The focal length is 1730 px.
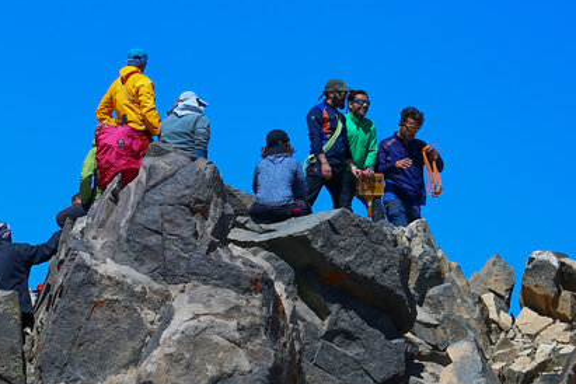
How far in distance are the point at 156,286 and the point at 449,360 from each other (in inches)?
240

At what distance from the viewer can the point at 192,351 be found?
1998cm

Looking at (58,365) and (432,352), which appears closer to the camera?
(58,365)

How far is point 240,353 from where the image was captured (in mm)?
20057

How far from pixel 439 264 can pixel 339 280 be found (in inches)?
113

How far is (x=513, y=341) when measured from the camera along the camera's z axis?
2797 cm

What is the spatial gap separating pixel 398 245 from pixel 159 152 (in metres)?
4.78

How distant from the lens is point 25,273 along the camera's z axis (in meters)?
25.1

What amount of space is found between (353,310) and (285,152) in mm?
2950

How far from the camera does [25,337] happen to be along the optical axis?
79.8 feet

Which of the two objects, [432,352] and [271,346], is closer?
[271,346]

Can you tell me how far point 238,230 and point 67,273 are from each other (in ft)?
14.7

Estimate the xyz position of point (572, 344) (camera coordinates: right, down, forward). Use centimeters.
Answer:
(439, 235, 2715)

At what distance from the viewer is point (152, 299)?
21.2 meters

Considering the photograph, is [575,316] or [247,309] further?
[575,316]

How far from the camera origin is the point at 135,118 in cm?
2498

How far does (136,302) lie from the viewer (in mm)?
21186

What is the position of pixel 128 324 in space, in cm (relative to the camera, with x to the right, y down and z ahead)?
(-195, 162, 2108)

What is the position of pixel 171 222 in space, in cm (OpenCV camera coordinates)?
(-148, 38, 2193)

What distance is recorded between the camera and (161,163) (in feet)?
73.7

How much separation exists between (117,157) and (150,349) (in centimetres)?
446
